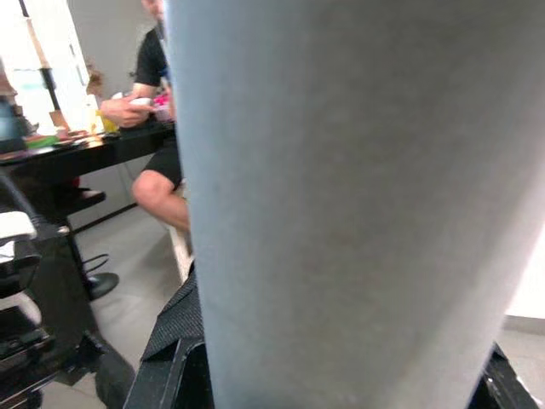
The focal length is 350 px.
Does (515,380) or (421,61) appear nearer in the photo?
(421,61)

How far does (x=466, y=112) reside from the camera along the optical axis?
0.045 meters

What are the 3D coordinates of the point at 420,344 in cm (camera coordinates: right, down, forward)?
(2.3, 2.2, 5.5)

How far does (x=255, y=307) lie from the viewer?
57 mm

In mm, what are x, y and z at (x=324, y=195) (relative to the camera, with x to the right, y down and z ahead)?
(7, -1, 49)

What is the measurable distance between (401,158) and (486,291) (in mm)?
25

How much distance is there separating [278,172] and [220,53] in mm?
18

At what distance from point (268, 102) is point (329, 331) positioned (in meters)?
0.036

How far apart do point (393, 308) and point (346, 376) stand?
0.050ft

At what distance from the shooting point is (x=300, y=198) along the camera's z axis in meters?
0.050

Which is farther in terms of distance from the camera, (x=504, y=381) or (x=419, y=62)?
(x=504, y=381)

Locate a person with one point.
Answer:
(157, 189)

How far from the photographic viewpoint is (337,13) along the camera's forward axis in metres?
0.042

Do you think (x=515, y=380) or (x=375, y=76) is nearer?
(x=375, y=76)

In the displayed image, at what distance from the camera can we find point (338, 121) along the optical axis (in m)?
0.046

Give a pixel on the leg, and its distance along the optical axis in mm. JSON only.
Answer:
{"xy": [341, 205], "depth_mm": 49}

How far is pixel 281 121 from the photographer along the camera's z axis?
0.153 ft

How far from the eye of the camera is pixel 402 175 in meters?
0.047

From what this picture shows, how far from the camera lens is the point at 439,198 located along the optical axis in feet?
0.154
